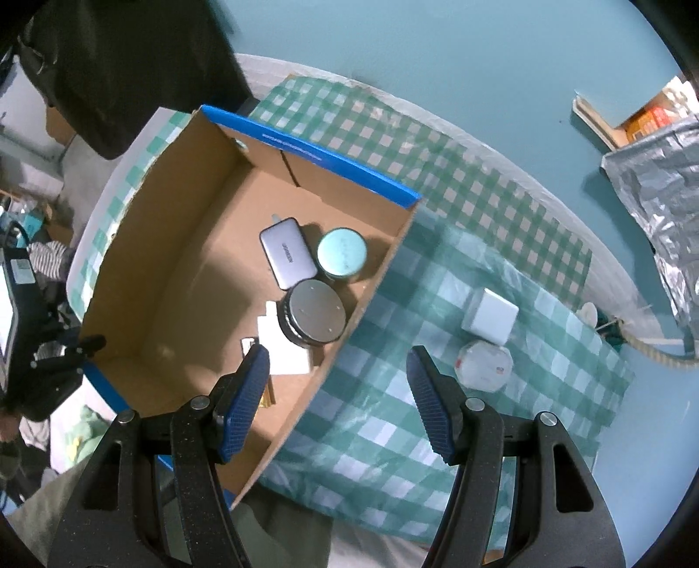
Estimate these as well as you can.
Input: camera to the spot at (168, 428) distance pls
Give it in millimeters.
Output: From where the picture was taken, the spot at (168, 428) is about 66mm away.
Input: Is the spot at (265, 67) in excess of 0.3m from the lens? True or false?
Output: true
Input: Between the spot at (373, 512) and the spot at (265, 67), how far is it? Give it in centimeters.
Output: In the real scene, the spot at (265, 67) and the spot at (373, 512) are separated by 122.1cm, point to point.
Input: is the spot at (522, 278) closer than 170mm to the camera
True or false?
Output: false
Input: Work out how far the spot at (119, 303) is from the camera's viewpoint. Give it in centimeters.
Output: The estimated depth of the spot at (119, 303) from the camera is 22.9cm.
